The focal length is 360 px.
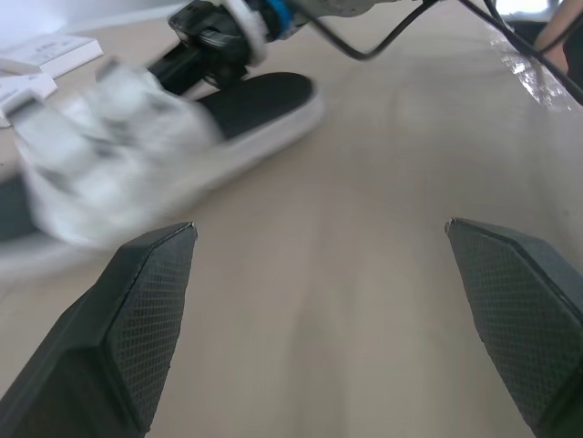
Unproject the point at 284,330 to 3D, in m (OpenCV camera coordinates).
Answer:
(-0.005, 0.054, 0.172)

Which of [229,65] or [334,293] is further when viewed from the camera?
[229,65]

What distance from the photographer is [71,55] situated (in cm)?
54.2

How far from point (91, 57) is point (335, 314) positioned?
0.61 meters

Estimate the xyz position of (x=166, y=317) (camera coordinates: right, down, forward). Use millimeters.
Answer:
(-27, 21, 76)

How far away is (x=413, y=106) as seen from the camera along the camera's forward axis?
1.010 feet

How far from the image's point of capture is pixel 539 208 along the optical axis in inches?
8.22

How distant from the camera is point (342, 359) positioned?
159 mm

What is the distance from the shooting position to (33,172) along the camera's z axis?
205 mm

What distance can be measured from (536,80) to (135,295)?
1.215 ft

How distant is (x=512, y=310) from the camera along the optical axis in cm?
7.1

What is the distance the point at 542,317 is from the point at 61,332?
83 millimetres

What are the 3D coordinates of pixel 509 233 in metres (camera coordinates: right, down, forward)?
(0.048, 0.003, 0.079)

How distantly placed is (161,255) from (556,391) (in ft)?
0.26

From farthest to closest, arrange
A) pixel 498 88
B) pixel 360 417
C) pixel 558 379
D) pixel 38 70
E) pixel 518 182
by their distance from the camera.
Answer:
1. pixel 38 70
2. pixel 498 88
3. pixel 518 182
4. pixel 360 417
5. pixel 558 379

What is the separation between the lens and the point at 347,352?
0.16 m

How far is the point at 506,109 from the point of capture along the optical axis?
28.8 cm

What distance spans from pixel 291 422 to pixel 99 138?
0.18 m

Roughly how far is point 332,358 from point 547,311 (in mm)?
112

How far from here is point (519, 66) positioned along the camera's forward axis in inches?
13.06

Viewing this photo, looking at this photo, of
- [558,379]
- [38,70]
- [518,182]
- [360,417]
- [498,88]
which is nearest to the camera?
[558,379]

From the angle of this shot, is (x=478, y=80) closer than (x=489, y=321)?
No

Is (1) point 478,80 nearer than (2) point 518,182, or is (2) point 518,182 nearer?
(2) point 518,182
